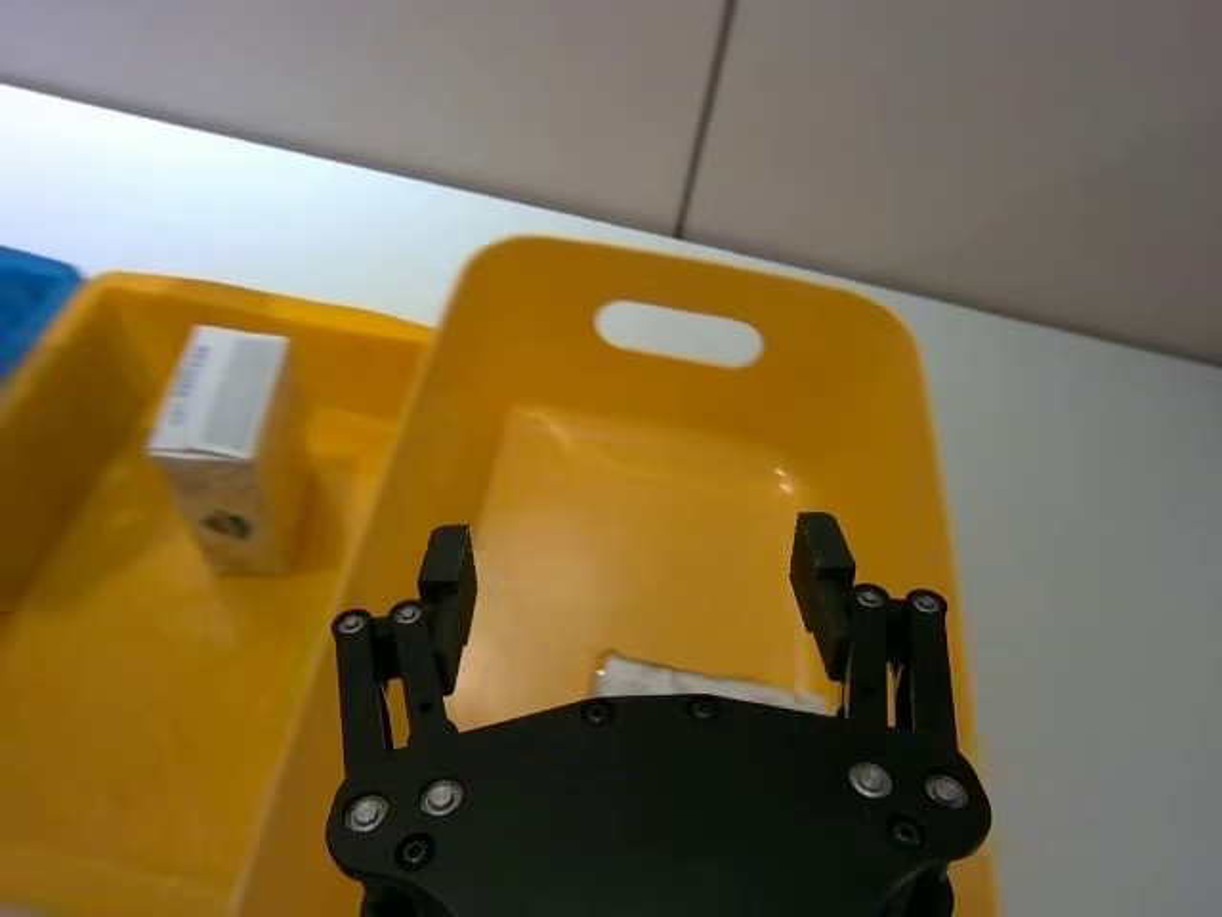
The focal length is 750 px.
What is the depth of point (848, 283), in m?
0.528
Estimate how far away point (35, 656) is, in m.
0.311
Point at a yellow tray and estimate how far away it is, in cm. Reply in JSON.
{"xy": [631, 486], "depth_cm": 40.4}
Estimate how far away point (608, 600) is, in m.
0.367
